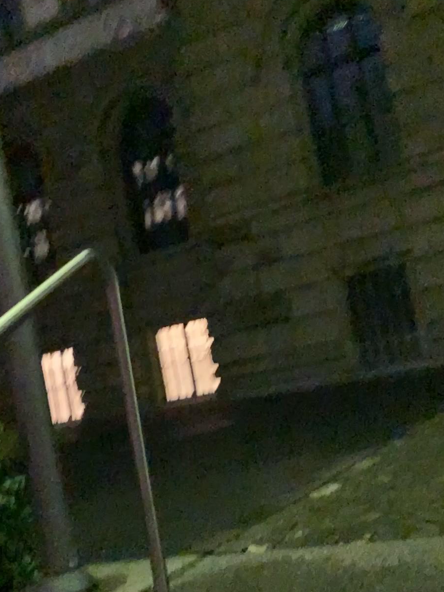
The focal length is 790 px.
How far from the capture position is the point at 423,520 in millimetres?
2423

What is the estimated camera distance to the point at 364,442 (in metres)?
4.46

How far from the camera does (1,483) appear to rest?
2724mm

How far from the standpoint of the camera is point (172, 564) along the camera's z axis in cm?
233

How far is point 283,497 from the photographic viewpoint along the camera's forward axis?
326cm

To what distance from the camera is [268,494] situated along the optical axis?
341 cm

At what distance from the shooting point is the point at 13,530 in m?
2.69

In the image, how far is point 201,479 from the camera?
412 centimetres
